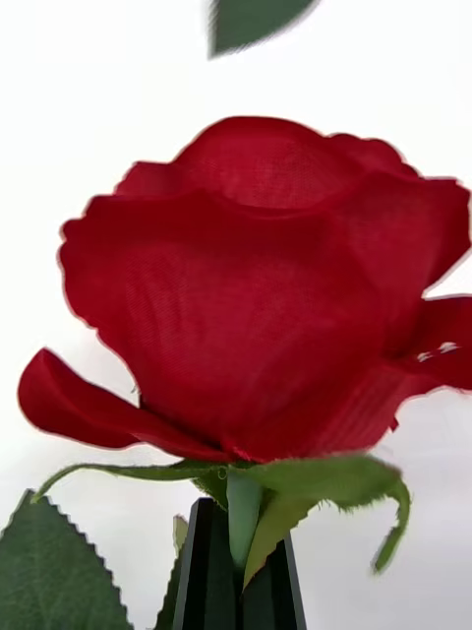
sensor-to-point column 429, row 32 distance:
162mm
farther target (point column 416, row 575, point column 36, row 151):
point column 36, row 151
distance from point column 45, row 65 to point column 429, row 32:
174mm
distance camera to point column 340, row 117:
165mm
lens-to-point column 21, row 428 distance:
175mm
point column 340, row 117 distance from point column 21, row 428:
198mm
line length point column 36, row 151 to point column 416, row 575:
248mm
